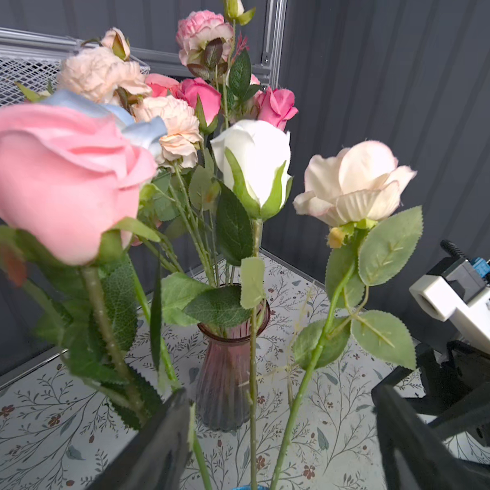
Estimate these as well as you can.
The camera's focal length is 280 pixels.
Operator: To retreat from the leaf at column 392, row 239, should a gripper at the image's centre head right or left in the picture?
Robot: left
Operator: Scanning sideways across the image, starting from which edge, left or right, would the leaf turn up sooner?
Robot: right
